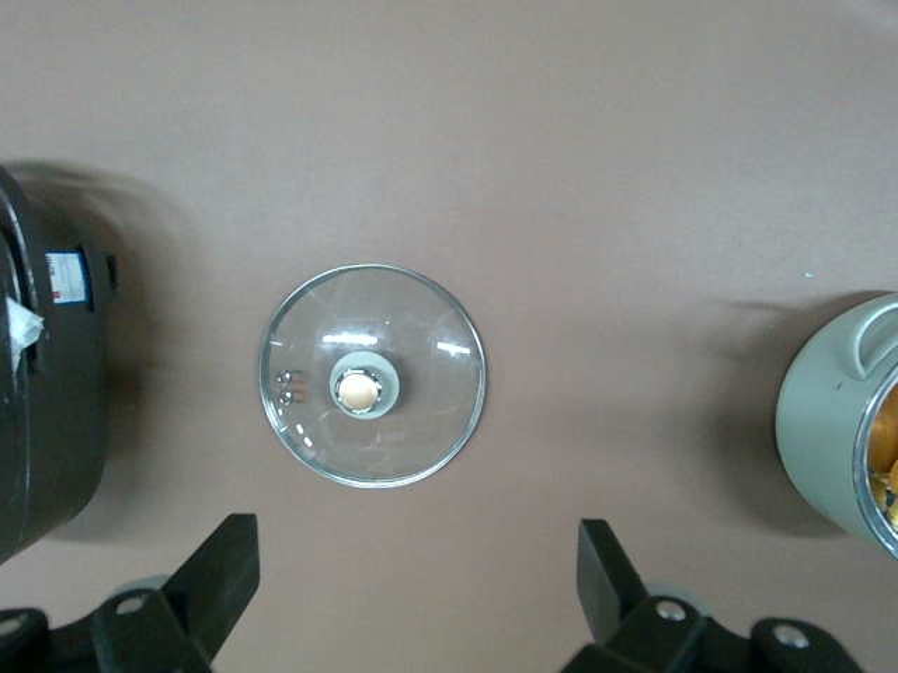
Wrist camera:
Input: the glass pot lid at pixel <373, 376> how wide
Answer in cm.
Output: 23.9
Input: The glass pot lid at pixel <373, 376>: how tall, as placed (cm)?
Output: 6.4
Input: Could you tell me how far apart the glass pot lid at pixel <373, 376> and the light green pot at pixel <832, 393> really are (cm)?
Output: 40.7
